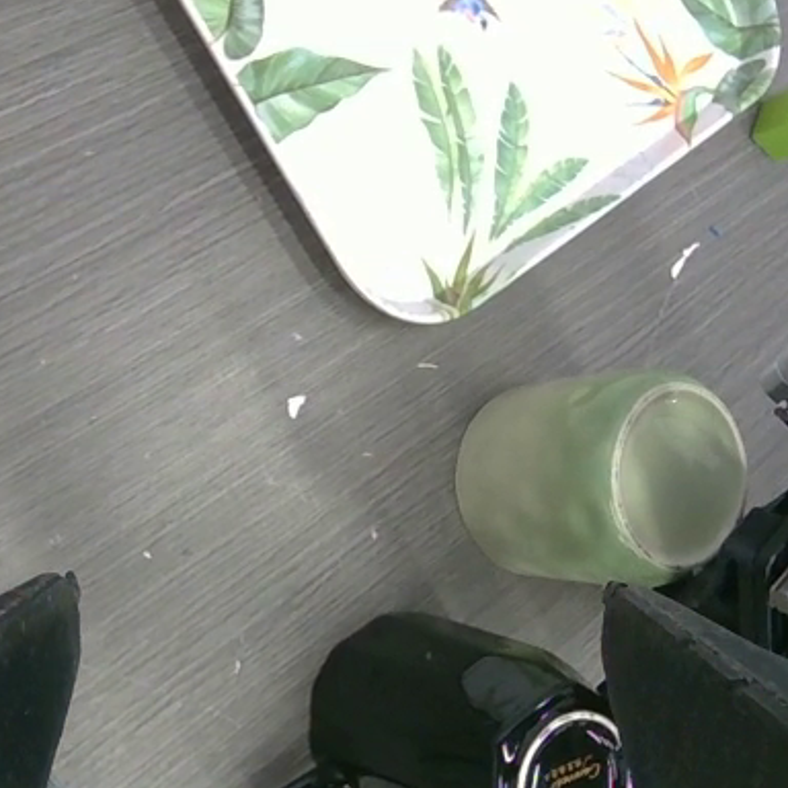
### What would you say the width of the pale green mug at (604, 458) is in centimetres? Use a full sentence.
To fit around the pale green mug at (604, 458), the fingers should spread 7.9 cm.

### which of the leaf-print tray and the pale green mug at (604, 458) does the camera see from farther away
Use a full sentence.
Of the leaf-print tray and the pale green mug at (604, 458), the one with the larger depth is the leaf-print tray.

### Longest visible extent of the pale green mug at (604, 458) in centimetres? Use a full sentence.
The longest visible dimension of the pale green mug at (604, 458) is 11.5 cm.

